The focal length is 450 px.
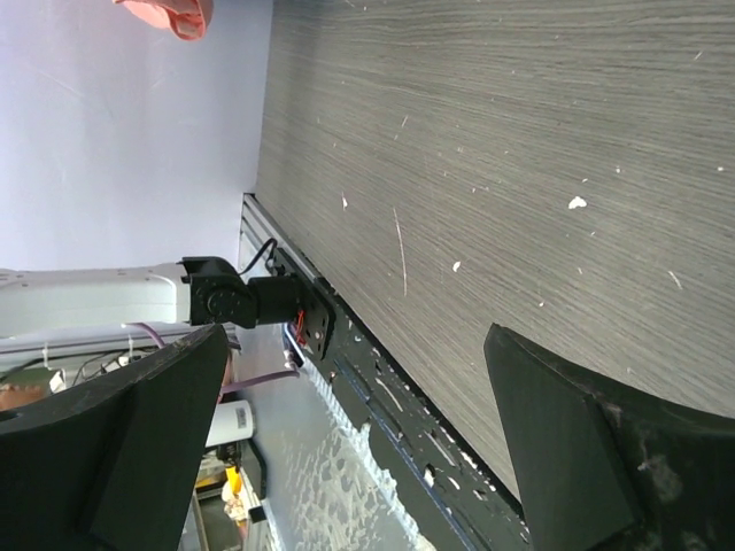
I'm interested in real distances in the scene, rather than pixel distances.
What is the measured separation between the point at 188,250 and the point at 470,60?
2.161 ft

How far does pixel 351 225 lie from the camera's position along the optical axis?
18.81 inches

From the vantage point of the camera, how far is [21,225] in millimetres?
696

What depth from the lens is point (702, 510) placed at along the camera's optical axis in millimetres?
59

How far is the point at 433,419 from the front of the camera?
373mm

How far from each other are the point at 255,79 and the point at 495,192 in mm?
582

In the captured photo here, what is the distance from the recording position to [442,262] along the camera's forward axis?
35.2 centimetres

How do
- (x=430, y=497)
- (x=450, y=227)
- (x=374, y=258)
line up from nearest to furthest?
(x=450, y=227) → (x=430, y=497) → (x=374, y=258)

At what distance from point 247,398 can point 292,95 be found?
56.4cm

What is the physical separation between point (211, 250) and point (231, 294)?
1.201 feet

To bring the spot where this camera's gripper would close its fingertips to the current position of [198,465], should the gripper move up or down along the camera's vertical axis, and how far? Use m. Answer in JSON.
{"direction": "down", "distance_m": 0.034}

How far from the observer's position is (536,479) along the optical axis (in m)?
0.11

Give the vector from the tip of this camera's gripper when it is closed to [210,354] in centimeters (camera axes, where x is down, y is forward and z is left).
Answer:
(0.4, -1.4, 4.3)

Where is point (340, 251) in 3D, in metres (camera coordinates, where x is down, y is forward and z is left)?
(-0.032, 0.505, 0.023)

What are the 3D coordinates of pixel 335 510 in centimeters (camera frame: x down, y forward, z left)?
(27.8, 54.2, 3.1)

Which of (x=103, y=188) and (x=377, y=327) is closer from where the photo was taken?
(x=377, y=327)

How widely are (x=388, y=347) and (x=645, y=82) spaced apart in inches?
11.31

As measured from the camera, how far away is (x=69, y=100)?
0.65 meters

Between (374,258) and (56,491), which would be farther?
(374,258)

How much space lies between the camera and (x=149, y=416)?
9.6 centimetres

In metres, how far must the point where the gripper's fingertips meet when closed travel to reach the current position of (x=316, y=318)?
0.40

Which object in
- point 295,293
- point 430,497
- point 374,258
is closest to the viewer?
point 430,497

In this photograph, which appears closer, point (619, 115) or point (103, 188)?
point (619, 115)

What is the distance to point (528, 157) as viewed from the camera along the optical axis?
27.6 centimetres

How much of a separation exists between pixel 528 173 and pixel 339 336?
30.1 centimetres

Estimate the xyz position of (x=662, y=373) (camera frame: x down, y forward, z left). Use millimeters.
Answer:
(45, 215, -145)

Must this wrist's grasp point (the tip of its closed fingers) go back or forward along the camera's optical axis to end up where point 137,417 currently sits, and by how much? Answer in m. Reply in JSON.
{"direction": "back", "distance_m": 0.058}
